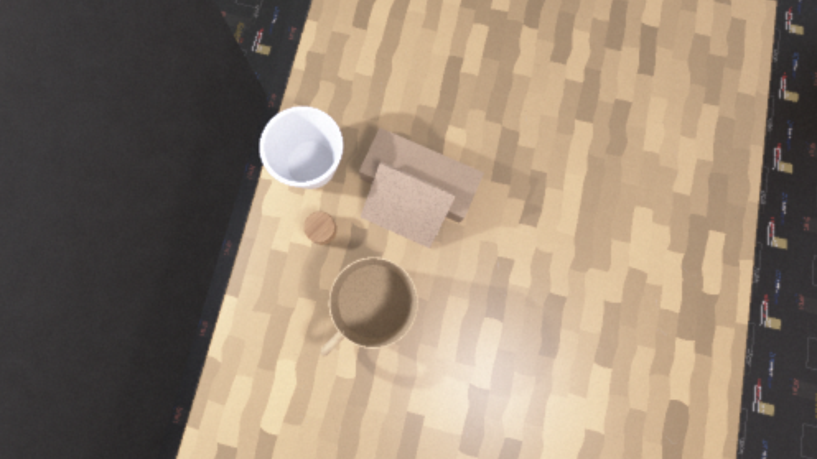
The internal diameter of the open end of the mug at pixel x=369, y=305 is 0.091 m.
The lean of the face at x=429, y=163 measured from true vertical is 90 degrees.
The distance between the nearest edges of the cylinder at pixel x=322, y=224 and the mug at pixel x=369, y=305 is 0.045 m.
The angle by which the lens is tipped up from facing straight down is 8 degrees.
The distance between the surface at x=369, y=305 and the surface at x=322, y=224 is 0.114 m.
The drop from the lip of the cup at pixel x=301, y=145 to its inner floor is 0.083 m.
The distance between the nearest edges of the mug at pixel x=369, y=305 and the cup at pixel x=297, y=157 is 0.098 m.
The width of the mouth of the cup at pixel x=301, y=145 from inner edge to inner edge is 0.086 m.
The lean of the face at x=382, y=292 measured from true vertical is 90 degrees.
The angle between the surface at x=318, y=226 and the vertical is 90 degrees.
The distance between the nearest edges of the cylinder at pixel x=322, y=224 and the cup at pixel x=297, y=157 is 0.030 m.
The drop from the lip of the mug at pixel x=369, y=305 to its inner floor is 0.089 m.
